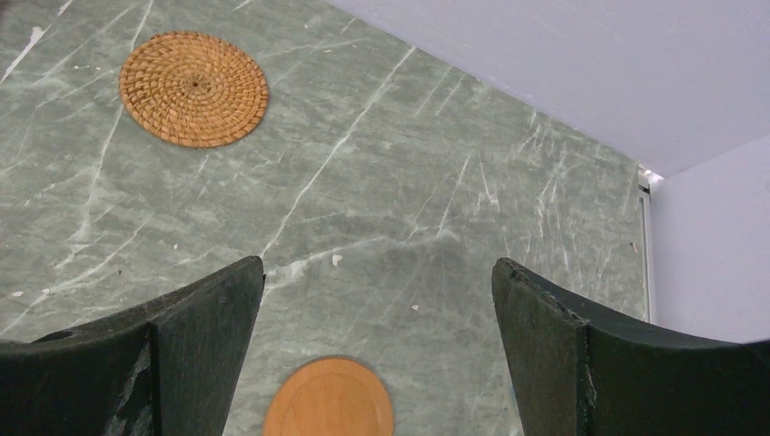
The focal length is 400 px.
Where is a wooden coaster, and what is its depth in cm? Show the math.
Location: (330, 400)
Endpoints: (274, 396), (388, 396)
Size in the image = 388 - 274 = 114 px
Real size ~ 8.1 cm
Depth = focal length * real size / size in the image = 400 * 8.1 / 114 = 28.4 cm
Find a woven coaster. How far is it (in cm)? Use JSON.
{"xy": [193, 85], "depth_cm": 31.4}
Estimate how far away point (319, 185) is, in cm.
33.0
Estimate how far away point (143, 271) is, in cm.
26.2
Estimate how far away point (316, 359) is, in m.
0.284
